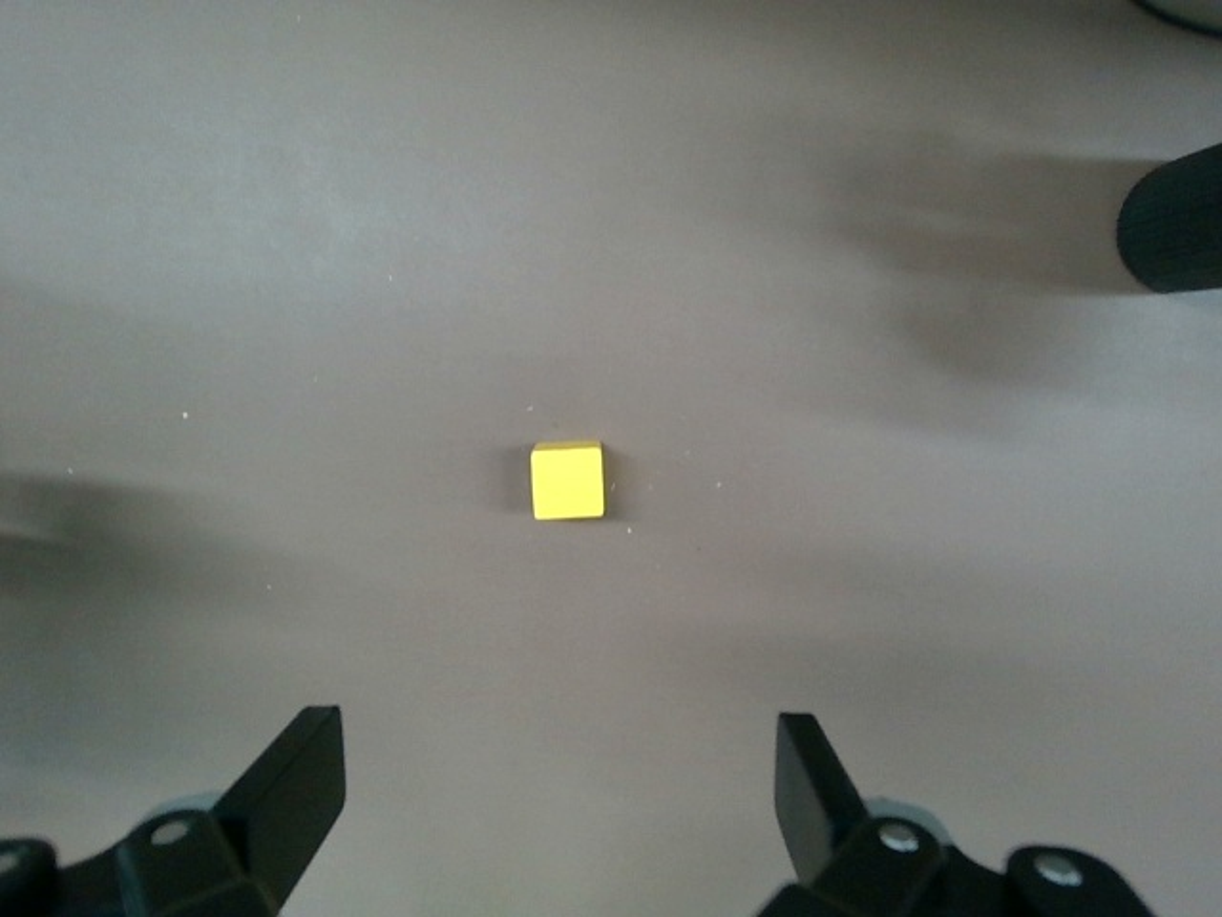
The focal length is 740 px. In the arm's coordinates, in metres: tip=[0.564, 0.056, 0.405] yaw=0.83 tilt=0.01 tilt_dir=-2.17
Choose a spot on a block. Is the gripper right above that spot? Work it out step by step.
Block: pixel (569, 480)
Spot straight below the gripper: (599, 486)
Error right in the picture ~ -0.021 m
Error up in the picture ~ 0.005 m
Picture right, in the arm's axes = (cos(yaw), sin(yaw)) = (cos(0.83), sin(0.83)) = (0.675, 0.738)
Picture up, in the arm's axes = (-sin(yaw), cos(yaw)) = (-0.738, 0.675)
Move = error right * picture right + error up * picture up = -0.021 * (0.675, 0.738) + 0.005 * (-0.738, 0.675) = (-0.018, -0.012) m
New position = tip + move = (0.564, 0.056) + (-0.018, -0.012) = (0.546, 0.044) m
Distance to move = sqrt((-0.018)**2 + (-0.012)**2) = 0.022 m
Lined up (within 0.02 m)? 0.022 >= 0.02, so no
